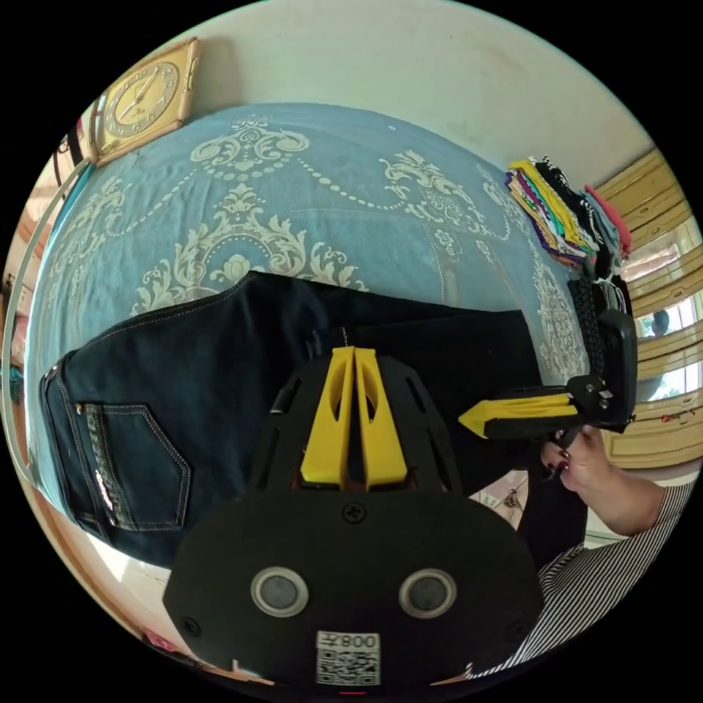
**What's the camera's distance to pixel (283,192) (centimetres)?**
About 32cm.

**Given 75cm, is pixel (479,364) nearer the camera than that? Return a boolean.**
true

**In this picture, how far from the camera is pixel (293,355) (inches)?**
It's about 10in away.

